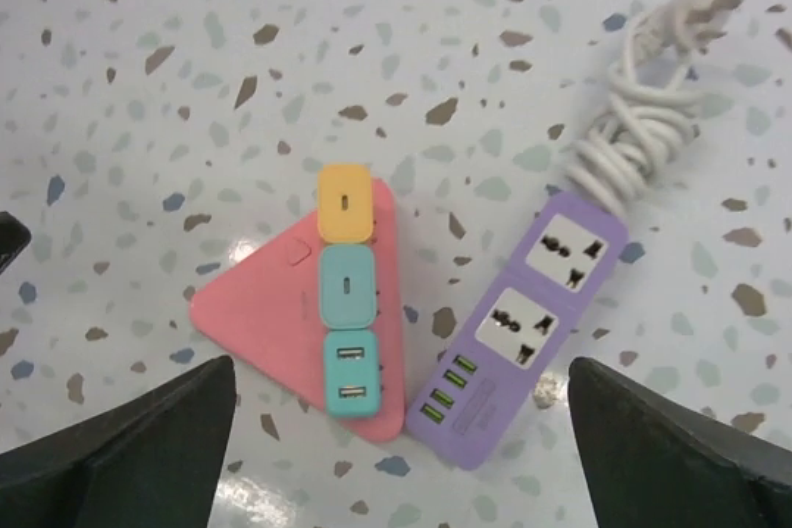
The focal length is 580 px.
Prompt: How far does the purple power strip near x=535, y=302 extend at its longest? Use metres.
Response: Approximately 0.157 metres.

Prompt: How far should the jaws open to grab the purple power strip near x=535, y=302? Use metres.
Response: Approximately 0.048 metres.

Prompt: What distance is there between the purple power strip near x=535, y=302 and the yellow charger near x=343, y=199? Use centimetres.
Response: Approximately 11.5 centimetres.

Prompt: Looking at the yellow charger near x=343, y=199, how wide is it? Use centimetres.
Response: Approximately 2.7 centimetres.

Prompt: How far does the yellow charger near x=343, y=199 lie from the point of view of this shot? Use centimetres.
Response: Approximately 29.1 centimetres.

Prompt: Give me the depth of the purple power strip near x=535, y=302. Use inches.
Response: Approximately 12.2 inches.

